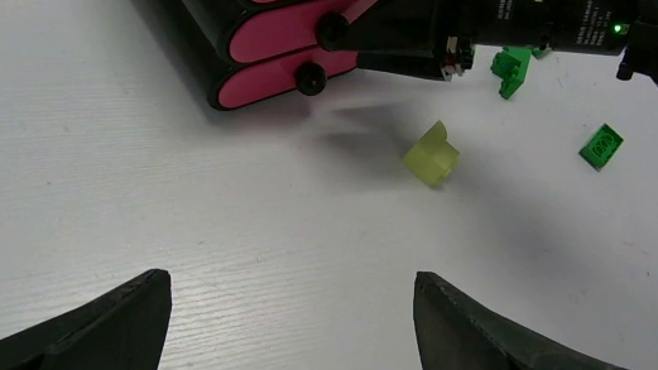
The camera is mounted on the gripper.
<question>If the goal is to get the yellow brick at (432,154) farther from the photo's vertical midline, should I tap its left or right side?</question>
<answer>left</answer>
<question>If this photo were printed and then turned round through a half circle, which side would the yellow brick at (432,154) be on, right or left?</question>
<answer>left</answer>
